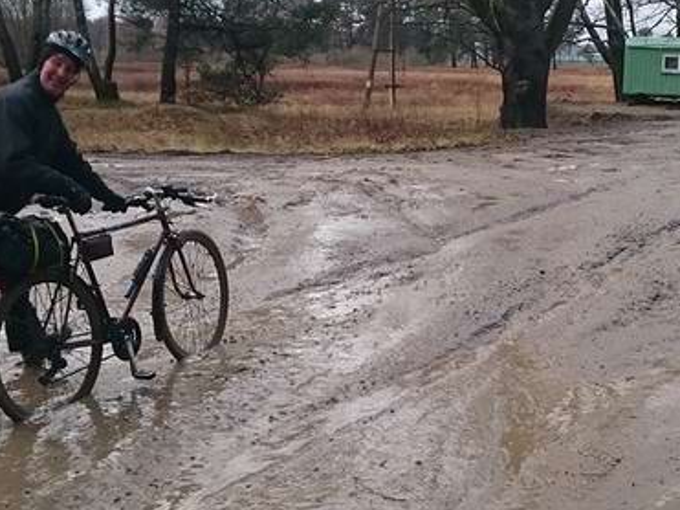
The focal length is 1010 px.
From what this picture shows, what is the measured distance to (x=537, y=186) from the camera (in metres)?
12.8

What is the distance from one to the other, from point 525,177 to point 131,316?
29.4ft

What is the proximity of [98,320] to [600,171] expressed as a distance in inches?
406

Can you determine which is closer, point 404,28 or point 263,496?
point 263,496

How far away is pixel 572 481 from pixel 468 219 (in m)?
6.43

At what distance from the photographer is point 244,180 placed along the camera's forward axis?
46.0 feet

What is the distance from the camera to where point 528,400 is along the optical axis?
5.12 meters

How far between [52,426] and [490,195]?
25.5ft

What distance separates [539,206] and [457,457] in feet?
23.0

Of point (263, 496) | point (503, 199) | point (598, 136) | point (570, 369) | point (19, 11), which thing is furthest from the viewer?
point (19, 11)

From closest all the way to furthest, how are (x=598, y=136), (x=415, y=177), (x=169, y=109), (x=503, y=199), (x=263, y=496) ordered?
(x=263, y=496), (x=503, y=199), (x=415, y=177), (x=598, y=136), (x=169, y=109)

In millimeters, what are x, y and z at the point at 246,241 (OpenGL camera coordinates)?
(-866, 135, -9624)

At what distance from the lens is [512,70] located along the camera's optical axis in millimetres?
23006

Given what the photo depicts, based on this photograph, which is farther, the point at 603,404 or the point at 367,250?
the point at 367,250

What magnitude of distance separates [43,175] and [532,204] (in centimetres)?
723

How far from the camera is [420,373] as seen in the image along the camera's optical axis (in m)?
5.65

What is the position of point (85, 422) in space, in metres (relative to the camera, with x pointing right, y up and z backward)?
(-1.25, -0.82, -5.16)

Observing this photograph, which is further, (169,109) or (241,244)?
(169,109)

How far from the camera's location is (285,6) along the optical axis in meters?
34.3

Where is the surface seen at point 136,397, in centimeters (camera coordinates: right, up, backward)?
(-107, -75, -550)

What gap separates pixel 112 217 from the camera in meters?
11.6

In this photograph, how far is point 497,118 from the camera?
2639cm

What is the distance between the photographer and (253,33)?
34.2m
